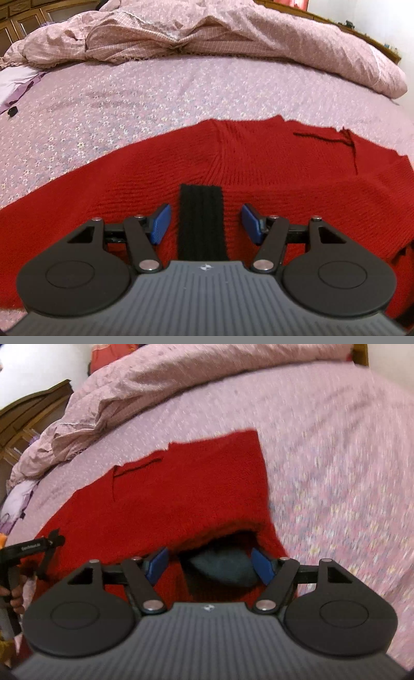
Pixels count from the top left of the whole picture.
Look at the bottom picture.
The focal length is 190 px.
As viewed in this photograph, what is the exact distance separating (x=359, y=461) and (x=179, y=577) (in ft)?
0.81

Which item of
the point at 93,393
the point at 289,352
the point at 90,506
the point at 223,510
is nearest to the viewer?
the point at 223,510

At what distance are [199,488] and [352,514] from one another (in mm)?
167

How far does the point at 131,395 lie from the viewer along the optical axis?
53.5cm

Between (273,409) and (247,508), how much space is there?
0.26 meters

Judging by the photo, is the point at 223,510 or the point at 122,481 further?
the point at 122,481

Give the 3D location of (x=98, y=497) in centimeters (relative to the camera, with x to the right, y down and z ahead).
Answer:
(-20.7, -1.1, 31.7)

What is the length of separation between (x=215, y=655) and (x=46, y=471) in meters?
1.14

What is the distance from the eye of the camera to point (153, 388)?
540mm

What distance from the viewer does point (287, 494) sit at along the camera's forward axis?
0.20 m

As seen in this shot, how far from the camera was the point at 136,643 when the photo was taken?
0.126ft

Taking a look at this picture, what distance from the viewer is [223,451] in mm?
239

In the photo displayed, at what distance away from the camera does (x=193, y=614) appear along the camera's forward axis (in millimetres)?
52

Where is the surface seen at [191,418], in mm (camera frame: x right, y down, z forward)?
(-44, -198, 416)

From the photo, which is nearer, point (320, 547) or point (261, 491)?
point (320, 547)

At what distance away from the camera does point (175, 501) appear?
20.7 centimetres

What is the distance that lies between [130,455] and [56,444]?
1.695 ft

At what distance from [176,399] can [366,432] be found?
54.1cm

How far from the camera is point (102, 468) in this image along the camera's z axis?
0.42 meters

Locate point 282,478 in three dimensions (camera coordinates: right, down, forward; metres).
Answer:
(0.085, -0.030, 0.215)

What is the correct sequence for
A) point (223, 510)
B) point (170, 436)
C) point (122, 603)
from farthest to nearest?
point (170, 436), point (223, 510), point (122, 603)

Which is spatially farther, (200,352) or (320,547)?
(200,352)

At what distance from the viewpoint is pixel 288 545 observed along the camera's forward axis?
16.5cm
